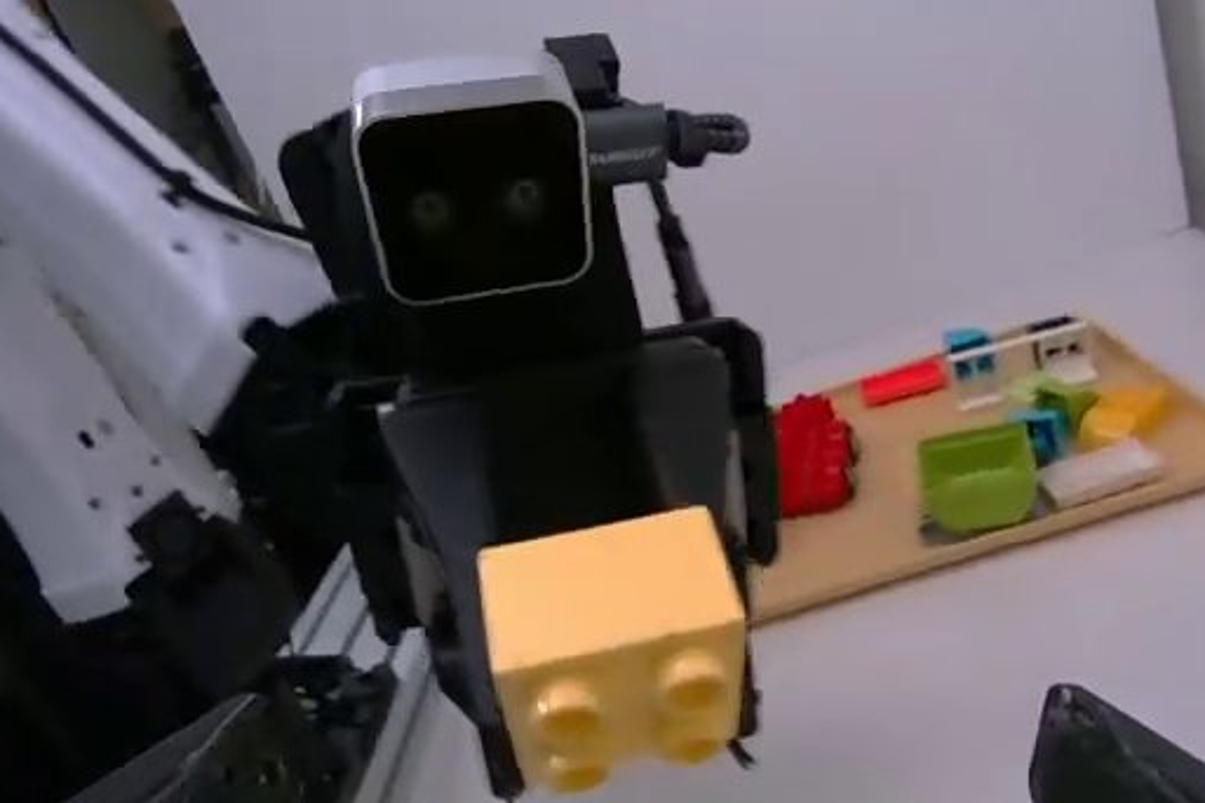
> Find the depth of the small yellow block at x=1133, y=409.
~57.1 cm
> What's the range from the camera to the light yellow block at x=611, y=621?
~11.6 cm
> Planning a pinch grasp on the light yellow block at x=611, y=621: how wide is it?
~3.2 cm
> What's the length of the vector from the small yellow block at x=1133, y=409 to the light yellow block at x=611, y=621?
~54.8 cm
